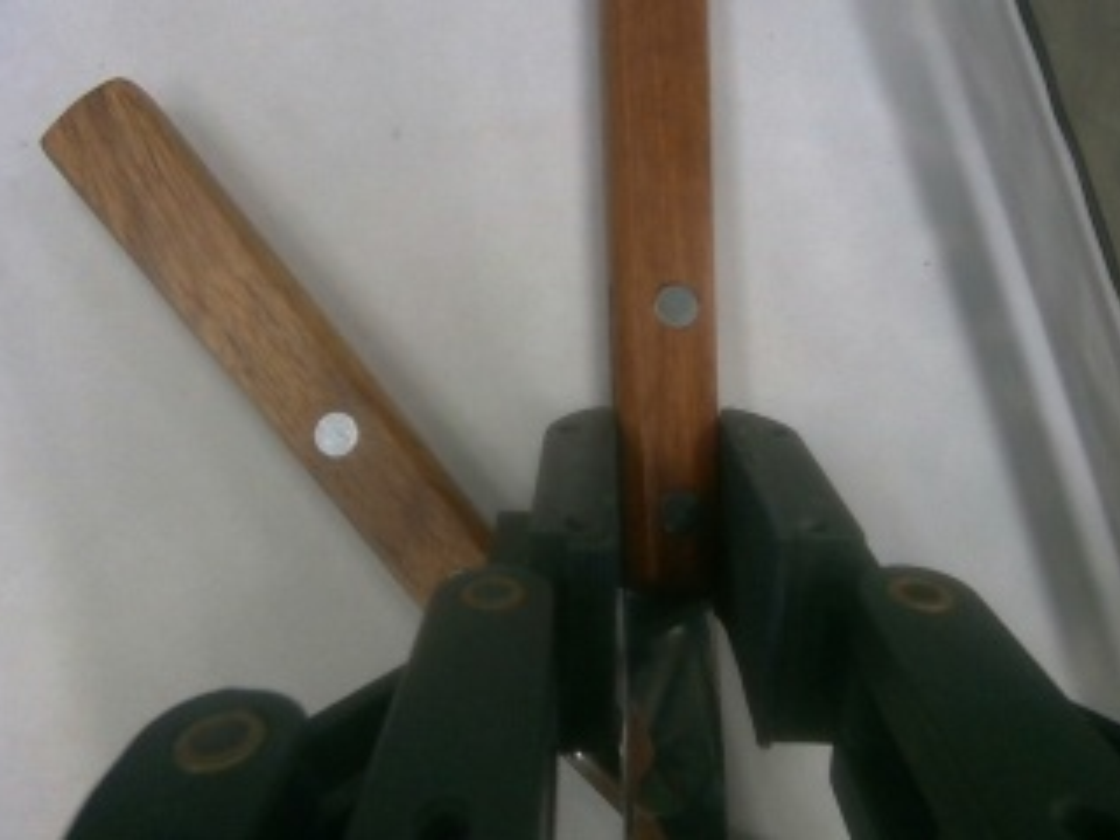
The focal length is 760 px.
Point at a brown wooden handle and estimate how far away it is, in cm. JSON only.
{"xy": [131, 166], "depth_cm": 10.3}
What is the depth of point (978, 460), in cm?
11.0
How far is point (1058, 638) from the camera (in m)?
0.109
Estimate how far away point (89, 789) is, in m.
0.108
